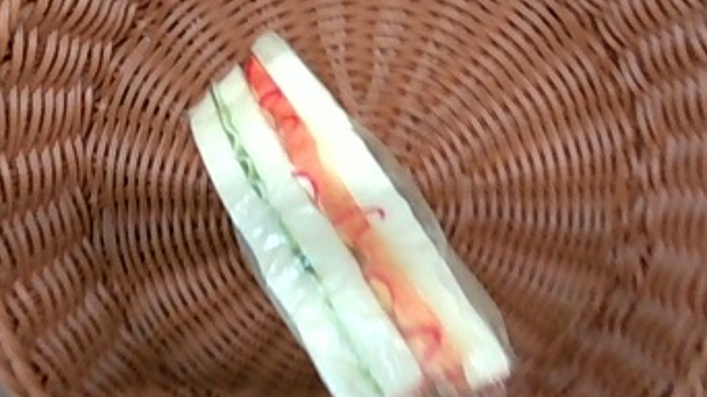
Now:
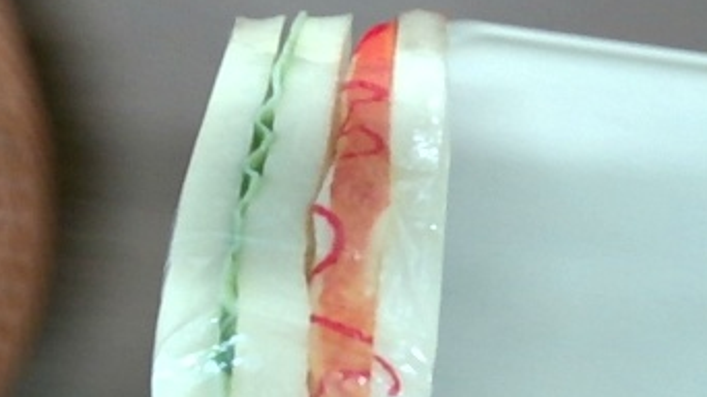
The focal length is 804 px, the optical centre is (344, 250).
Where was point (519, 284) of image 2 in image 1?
out of view
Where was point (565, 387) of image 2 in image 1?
out of view
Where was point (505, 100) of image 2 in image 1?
out of view
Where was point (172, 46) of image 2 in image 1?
out of view
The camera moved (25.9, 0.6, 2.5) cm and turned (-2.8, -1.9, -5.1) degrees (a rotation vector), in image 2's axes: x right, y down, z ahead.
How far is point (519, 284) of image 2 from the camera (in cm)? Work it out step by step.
Match in image 1: out of view, so can't triangulate
Estimated depth ~ 30.9 cm
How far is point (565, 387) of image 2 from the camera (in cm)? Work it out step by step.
Match in image 1: out of view, so can't triangulate
Estimated depth ~ 32.1 cm
